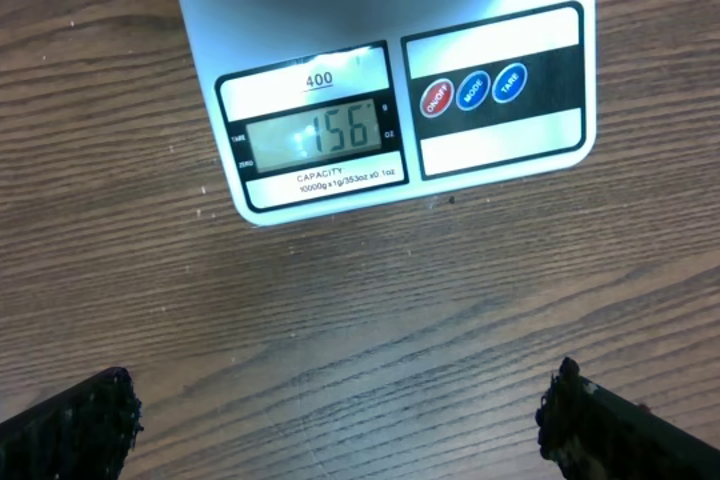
the scale at (388, 100) vert. offset from the gripper's centerline, wrist cam (centimetres; count down as positive) ... -4.7
L/R of the scale at (388, 100) w.r.t. gripper ... right
the display at (326, 134) sideways correction (centimetres; count left as positive) ... 0.9
fingertips to the display at (326, 134) along approach axis (centimetres) ... 10.4
